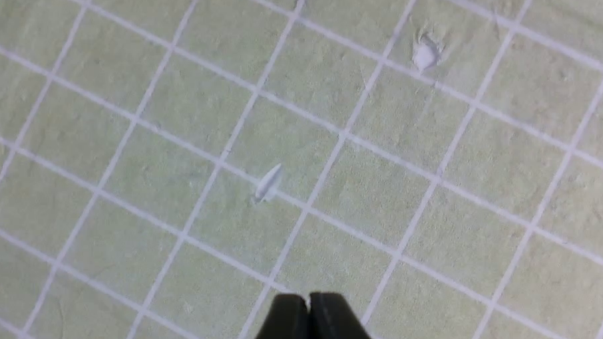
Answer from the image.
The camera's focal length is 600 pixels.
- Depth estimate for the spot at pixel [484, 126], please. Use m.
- 0.287 m
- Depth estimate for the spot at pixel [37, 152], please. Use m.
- 0.301 m
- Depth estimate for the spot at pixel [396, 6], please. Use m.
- 0.294 m
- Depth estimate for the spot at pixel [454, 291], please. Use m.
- 0.282 m
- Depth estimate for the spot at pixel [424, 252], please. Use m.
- 0.284 m
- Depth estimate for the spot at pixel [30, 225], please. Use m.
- 0.298 m
